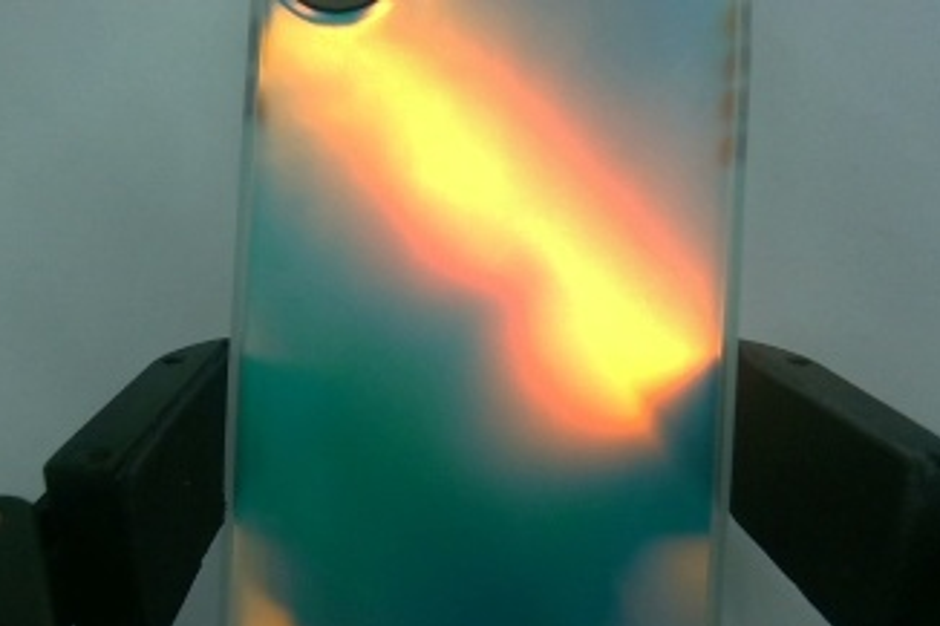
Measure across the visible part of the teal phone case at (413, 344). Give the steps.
Real size ≈ 6.4 cm
Edges: (237, 341), (730, 350)
Apparent size = √((730 - 237)² + (350 - 341)²) = 493 px
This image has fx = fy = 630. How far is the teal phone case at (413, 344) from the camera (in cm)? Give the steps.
Distance = focal length · real size / apparent size = 630 · 6.4 / 493 = 8.2 cm
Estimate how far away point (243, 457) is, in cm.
8.1
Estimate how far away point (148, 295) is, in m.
0.121
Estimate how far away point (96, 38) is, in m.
0.126
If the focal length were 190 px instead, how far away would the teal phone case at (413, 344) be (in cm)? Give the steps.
Distance = focal length · real size / apparent size = 190 · 6.4 / 493 = 2.5 cm
